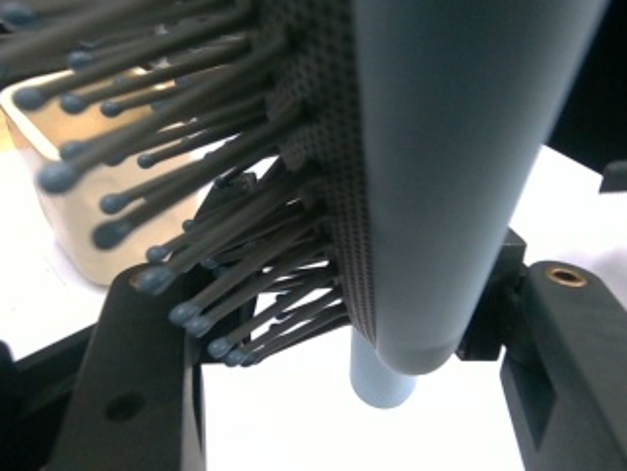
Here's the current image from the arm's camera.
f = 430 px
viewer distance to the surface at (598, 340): 63 mm
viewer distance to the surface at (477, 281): 66 mm
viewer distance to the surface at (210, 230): 62 mm
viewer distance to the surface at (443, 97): 42 mm
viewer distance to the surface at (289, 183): 61 mm
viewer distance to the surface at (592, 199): 449 mm
